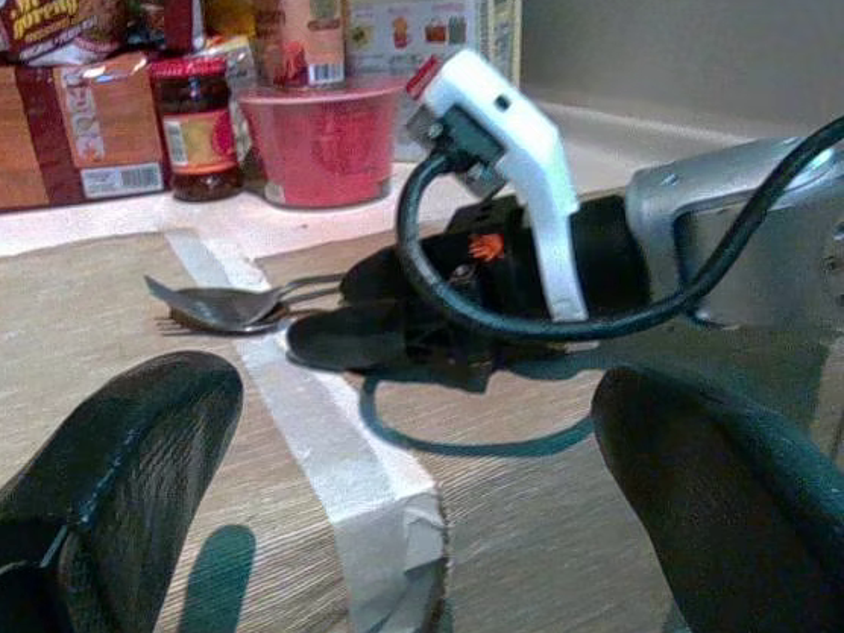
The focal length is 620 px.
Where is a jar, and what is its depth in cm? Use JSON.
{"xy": [192, 88], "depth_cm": 46.2}
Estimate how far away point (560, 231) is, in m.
0.202
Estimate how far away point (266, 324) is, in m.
0.297
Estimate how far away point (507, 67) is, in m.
0.528
